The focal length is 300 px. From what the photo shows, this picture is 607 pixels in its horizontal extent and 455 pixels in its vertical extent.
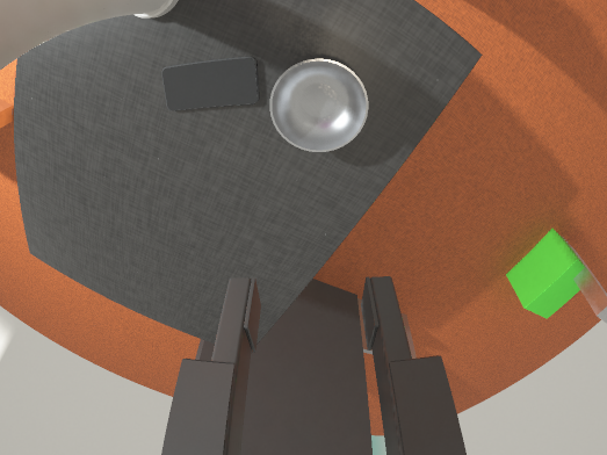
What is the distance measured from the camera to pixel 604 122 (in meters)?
1.069

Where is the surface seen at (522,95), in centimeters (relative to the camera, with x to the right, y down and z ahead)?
(105.9, -62.9, 108.6)

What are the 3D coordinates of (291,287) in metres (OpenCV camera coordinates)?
(-0.025, 0.129, 0.641)

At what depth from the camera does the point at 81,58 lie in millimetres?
349

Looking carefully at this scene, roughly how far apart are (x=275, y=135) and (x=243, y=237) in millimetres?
212

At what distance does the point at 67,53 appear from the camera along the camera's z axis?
1.116ft

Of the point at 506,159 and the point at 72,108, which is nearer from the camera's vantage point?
the point at 72,108

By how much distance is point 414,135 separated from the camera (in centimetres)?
42.4

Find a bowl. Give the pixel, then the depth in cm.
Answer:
(318, 105), 40.1 cm

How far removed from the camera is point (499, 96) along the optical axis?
1.110 meters

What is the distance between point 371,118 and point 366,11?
0.158 meters

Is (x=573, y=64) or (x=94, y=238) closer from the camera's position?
(x=94, y=238)

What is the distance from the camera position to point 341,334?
162.9 cm

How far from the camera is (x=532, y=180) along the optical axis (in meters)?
1.362

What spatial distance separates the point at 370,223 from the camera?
5.218 feet

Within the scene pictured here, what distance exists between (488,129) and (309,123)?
1236mm

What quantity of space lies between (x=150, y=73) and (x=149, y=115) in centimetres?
6.9
